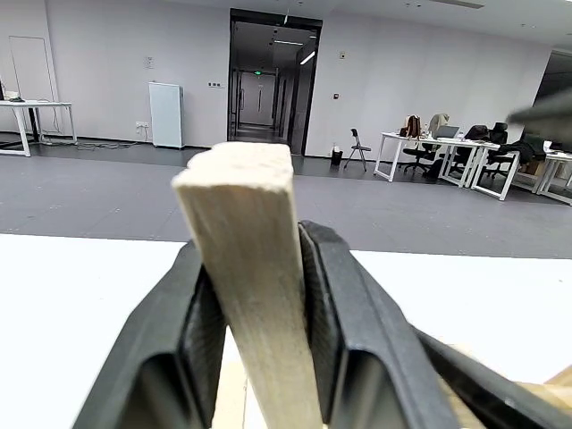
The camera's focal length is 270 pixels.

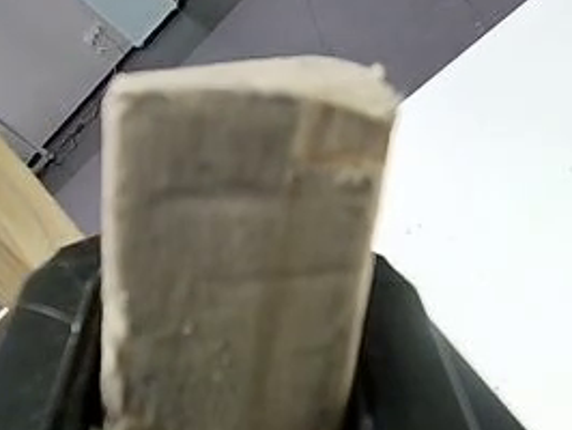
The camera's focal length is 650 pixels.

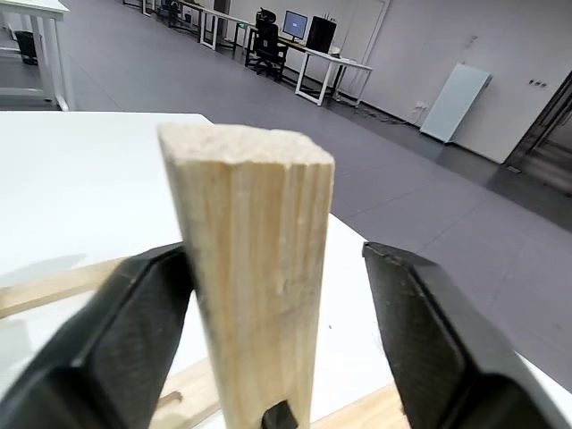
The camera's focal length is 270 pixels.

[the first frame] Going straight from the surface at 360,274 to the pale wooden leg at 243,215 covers 0.030 metres.
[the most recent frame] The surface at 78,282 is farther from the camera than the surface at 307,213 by 0.180 metres.
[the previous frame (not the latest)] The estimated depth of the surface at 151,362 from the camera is 0.061 metres.
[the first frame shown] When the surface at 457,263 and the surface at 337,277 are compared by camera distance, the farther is the surface at 457,263.
